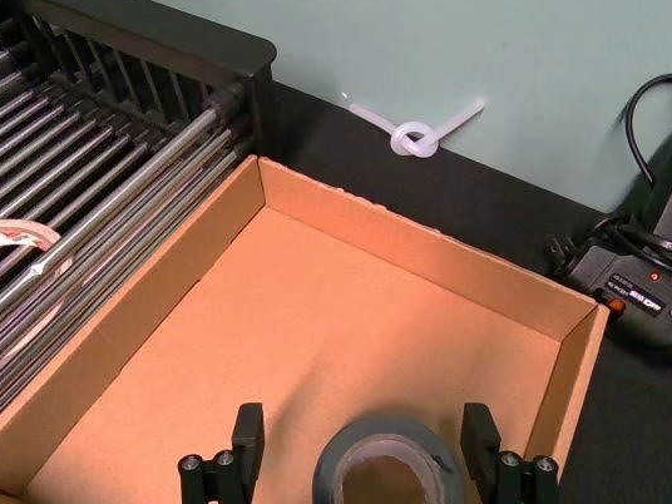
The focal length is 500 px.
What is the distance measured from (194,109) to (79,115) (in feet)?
0.34

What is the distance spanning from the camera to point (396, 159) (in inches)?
13.15

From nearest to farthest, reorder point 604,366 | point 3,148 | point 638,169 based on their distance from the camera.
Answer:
1. point 604,366
2. point 638,169
3. point 3,148

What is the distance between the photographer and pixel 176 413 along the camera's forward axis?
234 millimetres

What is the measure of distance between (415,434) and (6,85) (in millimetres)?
361

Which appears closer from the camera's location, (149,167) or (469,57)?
(149,167)

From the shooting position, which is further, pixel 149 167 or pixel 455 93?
pixel 455 93

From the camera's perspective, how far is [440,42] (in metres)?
0.29

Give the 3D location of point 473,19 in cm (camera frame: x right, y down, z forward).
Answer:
(7.4, -12.4, 26.6)

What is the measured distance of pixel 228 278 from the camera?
0.28m

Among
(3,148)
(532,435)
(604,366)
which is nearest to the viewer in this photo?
(532,435)

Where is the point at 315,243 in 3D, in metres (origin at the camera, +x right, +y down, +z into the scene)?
(-0.012, -0.005, 0.293)

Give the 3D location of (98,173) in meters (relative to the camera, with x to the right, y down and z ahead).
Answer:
(-0.155, -0.051, 0.326)

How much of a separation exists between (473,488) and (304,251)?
15.3 cm

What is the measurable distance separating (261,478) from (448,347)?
0.11 metres

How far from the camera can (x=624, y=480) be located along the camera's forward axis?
0.21 metres

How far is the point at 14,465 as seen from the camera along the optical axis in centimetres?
20.6

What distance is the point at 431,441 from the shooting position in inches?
7.72

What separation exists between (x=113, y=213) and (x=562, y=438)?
0.21m

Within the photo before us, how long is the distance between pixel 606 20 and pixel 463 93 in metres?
0.09

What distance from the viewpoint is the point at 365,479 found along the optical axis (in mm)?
214

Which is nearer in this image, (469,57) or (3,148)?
(469,57)

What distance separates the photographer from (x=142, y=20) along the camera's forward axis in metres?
0.28
